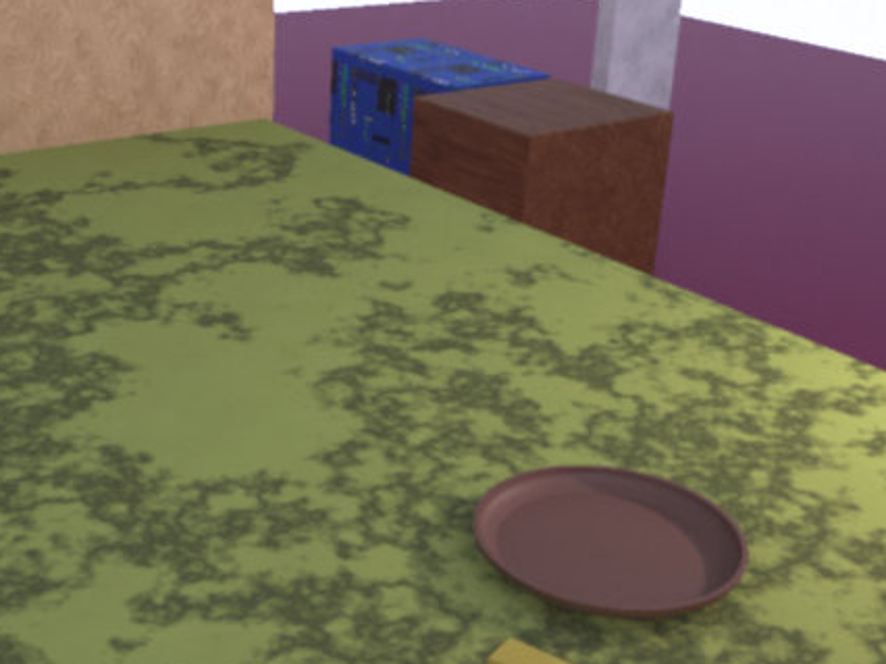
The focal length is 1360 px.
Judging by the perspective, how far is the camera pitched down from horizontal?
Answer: 23 deg
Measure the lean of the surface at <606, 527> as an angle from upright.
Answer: 90 deg
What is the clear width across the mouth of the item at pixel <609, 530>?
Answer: 16 cm
